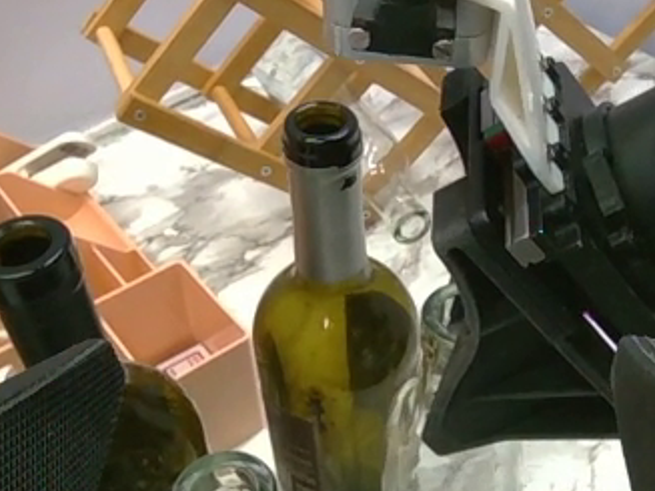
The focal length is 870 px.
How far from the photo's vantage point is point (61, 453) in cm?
12.7

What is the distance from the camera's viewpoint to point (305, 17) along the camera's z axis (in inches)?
21.94

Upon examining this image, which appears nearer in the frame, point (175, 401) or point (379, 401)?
point (175, 401)

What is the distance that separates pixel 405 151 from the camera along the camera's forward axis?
680 mm

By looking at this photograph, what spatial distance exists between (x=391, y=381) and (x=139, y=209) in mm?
419

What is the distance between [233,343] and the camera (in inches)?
19.90

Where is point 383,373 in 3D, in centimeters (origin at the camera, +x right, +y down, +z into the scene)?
(2.4, 5.4, 36.4)

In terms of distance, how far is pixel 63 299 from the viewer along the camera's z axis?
0.898 ft

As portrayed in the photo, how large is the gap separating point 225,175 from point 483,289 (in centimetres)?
55.3

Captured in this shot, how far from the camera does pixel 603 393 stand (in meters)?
0.25

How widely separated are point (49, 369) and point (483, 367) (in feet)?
0.53

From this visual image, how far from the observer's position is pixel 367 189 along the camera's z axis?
0.67 m

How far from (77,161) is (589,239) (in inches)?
20.42

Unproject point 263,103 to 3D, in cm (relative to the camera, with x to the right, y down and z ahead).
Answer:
(-5.3, -12.0, 74.4)

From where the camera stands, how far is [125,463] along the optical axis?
0.31 meters

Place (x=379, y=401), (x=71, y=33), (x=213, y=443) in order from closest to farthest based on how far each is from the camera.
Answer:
(x=379, y=401), (x=213, y=443), (x=71, y=33)

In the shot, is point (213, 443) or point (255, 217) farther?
point (255, 217)

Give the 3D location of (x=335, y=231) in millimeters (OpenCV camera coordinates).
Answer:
(4, -5, 327)

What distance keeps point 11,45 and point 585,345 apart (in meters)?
0.63

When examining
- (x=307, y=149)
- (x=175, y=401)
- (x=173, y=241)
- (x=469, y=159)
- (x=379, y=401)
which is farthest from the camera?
(x=173, y=241)

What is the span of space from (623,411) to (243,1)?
1.461 feet

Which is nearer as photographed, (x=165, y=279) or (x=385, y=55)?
(x=385, y=55)

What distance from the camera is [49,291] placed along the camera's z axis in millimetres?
269
